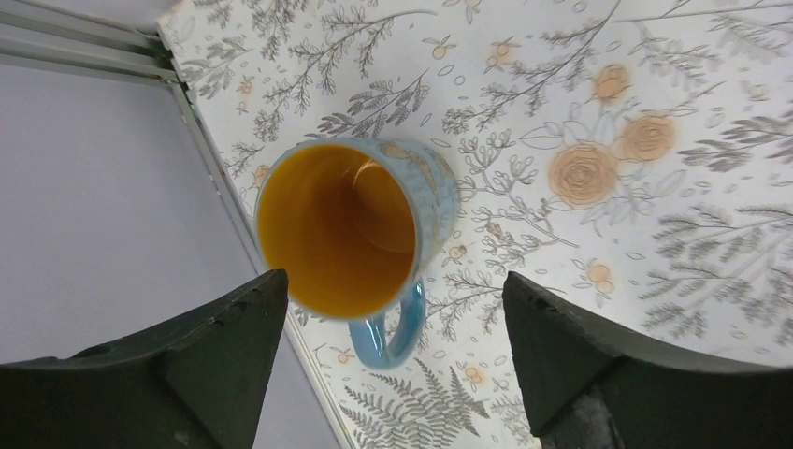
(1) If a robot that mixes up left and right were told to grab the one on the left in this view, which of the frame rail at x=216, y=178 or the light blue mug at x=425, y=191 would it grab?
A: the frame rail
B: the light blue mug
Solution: B
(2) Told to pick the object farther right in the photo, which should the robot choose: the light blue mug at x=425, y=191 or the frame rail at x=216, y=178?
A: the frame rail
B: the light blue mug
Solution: B
